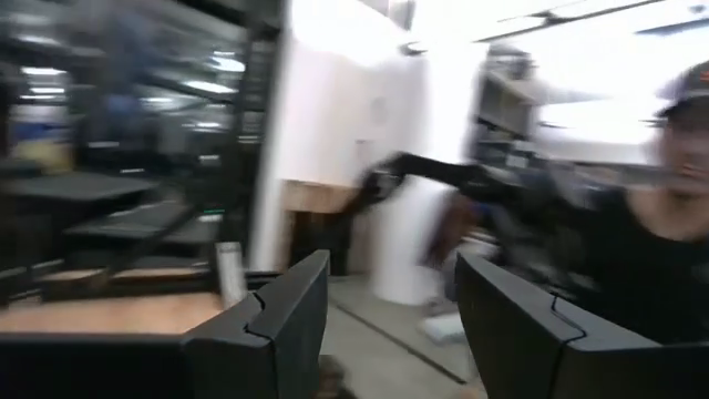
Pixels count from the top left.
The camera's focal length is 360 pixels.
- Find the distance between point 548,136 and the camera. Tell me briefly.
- The distance between the lens and point 548,136 is 4.37 m.
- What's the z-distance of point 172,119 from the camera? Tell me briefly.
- The camera depth at point 172,119 is 3.44 m.
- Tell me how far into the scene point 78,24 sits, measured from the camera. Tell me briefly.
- Point 78,24 is at a depth of 2.98 m.
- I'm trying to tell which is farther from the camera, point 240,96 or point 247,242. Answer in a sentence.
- Of point 240,96 and point 247,242, the one with the larger depth is point 247,242.
